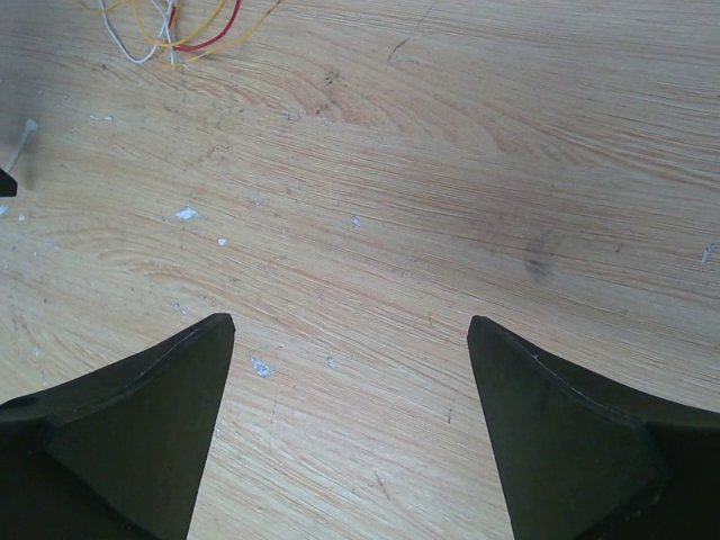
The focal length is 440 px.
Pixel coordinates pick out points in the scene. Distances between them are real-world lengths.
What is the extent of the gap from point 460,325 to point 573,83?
0.139 meters

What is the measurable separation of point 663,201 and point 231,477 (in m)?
0.287

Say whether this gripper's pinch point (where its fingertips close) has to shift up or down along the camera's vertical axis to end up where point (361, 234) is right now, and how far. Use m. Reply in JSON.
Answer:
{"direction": "up", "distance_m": 0.039}

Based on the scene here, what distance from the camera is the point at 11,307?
343mm

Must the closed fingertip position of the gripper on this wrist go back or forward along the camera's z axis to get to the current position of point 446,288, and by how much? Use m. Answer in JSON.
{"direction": "forward", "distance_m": 0.091}

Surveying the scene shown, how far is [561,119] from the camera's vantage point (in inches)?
8.93

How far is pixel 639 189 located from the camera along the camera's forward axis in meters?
0.213

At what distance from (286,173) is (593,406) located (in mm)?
234

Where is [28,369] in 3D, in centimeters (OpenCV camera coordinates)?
(-25.8, 7.6, 33.4)

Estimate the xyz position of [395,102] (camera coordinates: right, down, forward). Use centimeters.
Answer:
(1.8, -9.8, 25.6)

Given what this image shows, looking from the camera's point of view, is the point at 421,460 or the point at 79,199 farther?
the point at 79,199

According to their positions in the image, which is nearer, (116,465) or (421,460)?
(116,465)

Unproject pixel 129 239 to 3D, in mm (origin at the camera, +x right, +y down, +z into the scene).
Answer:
(-166, -23, 311)

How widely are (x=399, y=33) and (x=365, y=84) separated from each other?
0.117 ft

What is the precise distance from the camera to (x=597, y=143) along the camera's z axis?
0.724 ft

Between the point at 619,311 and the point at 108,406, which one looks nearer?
the point at 108,406

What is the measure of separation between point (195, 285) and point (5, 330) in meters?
0.185

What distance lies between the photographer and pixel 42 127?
1.134ft

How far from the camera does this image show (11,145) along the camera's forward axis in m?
0.355

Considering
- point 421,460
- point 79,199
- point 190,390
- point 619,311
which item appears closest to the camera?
point 190,390

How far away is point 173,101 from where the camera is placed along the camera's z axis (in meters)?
0.307

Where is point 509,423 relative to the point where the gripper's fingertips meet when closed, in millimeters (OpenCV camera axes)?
(43, 21, -37)

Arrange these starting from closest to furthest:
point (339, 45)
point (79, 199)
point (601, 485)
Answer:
1. point (601, 485)
2. point (339, 45)
3. point (79, 199)

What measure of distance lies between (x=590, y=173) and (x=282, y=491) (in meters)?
0.247

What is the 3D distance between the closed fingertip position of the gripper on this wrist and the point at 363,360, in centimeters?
10.8

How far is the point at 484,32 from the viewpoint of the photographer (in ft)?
0.796

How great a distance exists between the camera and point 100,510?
73 mm
